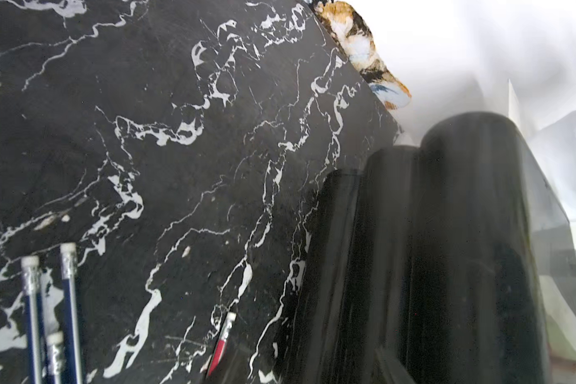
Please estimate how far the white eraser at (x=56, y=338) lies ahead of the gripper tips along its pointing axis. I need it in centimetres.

roughly 4.4 centimetres

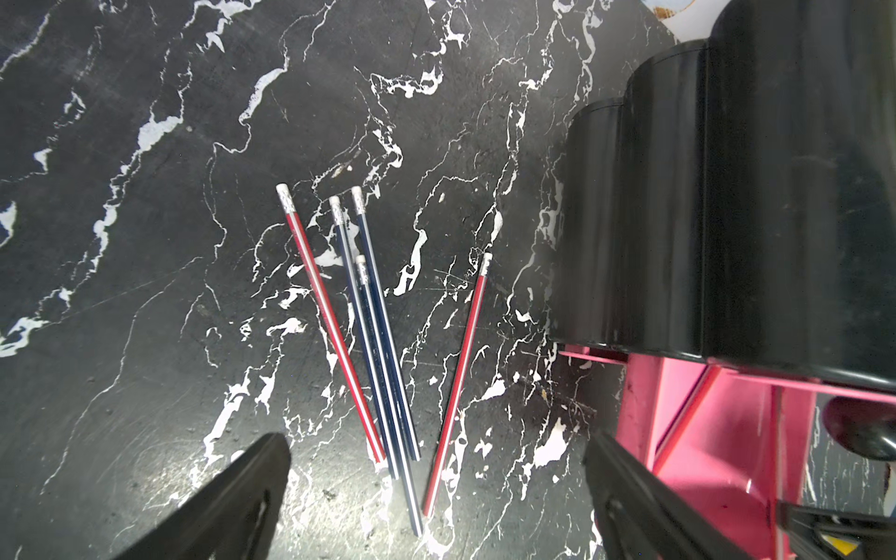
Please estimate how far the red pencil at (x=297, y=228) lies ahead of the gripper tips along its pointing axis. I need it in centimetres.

roughly 13.5 centimetres

